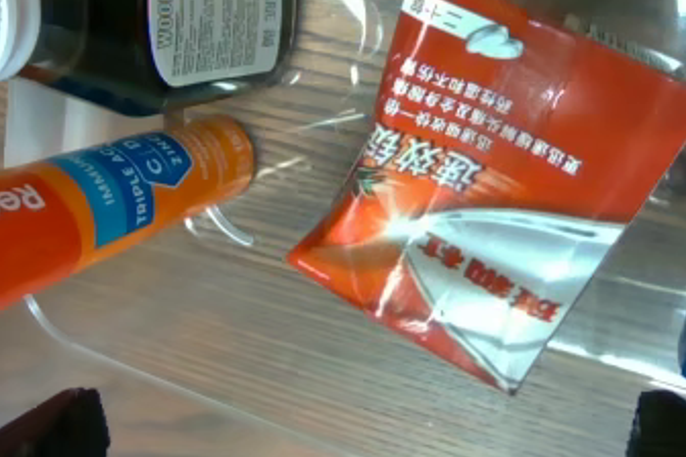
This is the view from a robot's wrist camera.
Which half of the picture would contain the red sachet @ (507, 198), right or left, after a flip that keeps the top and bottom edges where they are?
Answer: Left.
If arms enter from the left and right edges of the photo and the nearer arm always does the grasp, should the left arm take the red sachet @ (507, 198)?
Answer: No.
